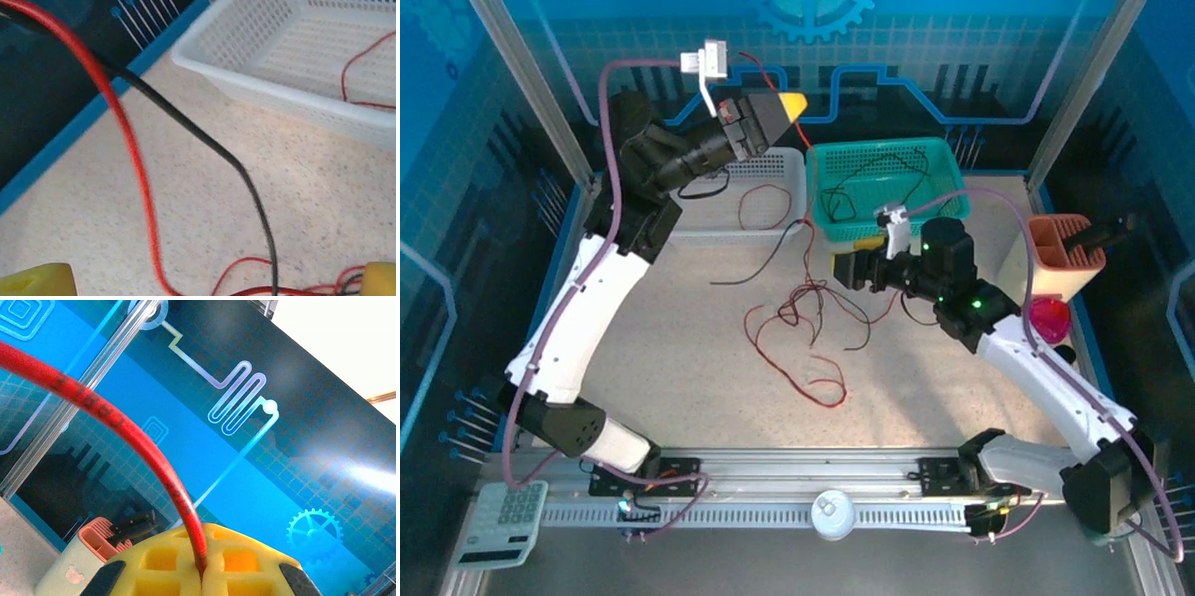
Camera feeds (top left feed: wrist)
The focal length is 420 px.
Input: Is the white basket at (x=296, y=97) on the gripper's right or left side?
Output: Right
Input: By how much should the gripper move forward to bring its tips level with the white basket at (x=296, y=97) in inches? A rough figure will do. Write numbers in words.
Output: Twelve inches
